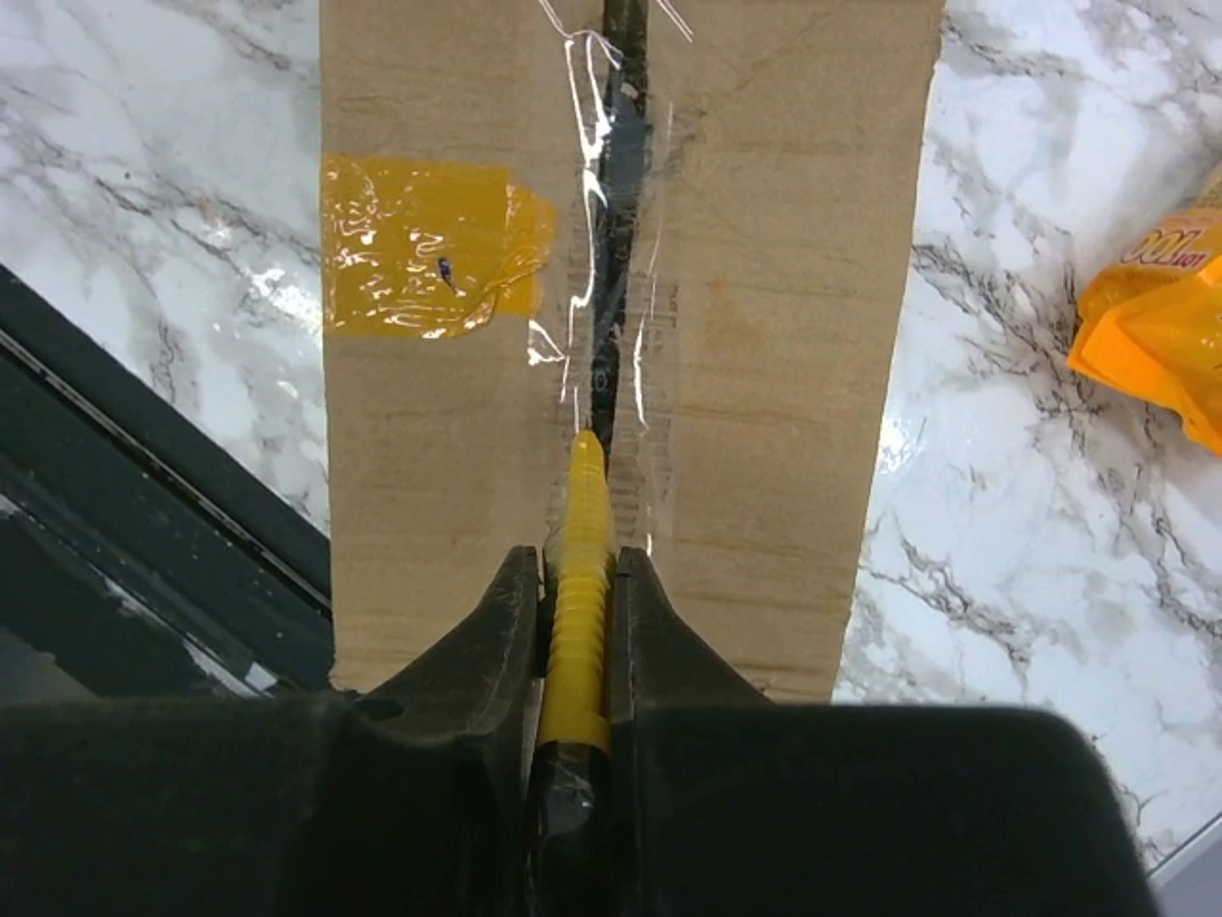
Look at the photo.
Tell me the distance from the viewpoint to the yellow ridged cutter.
About 0.143 meters.
Edge to edge, how wide is the yellow sticker?
About 0.061 meters.
How far is the yellow ridged cutter at pixel (581, 505) from the orange packet at pixel (1165, 323)?
About 0.310 meters.
